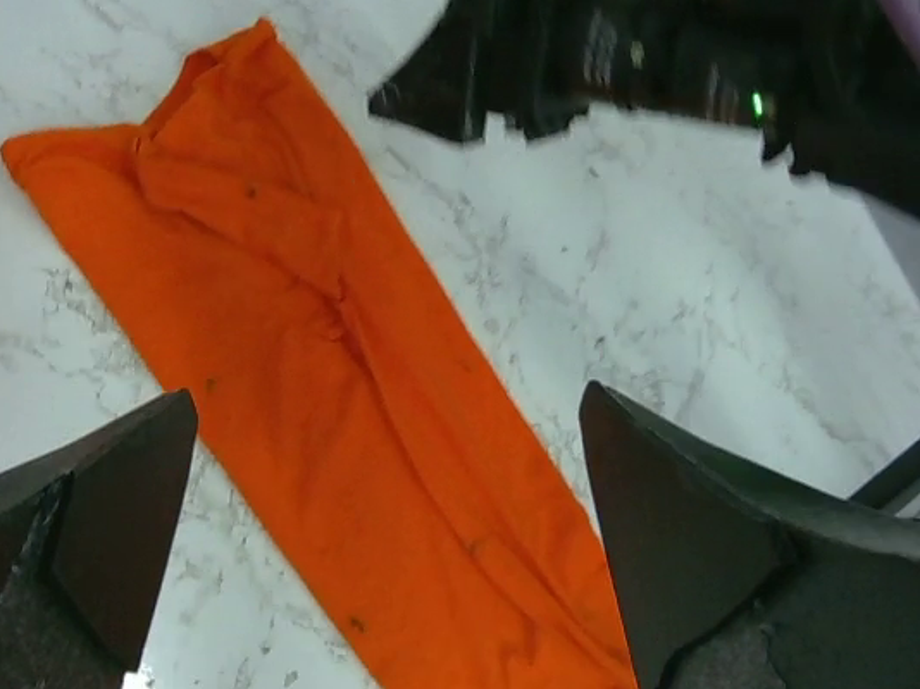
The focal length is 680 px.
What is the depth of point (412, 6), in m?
0.570
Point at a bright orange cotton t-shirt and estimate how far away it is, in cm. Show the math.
Location: (228, 223)
Edge pixels: (243, 492), (467, 335)
Apparent span = √((467 − 243)² + (492 − 335)²) = 274 px
Real span ≈ 19.6 cm
Depth = focal length × real span / apparent span = 680 × 19.6 / 274 = 48.6 cm
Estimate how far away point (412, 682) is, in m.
0.451
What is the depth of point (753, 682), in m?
0.079
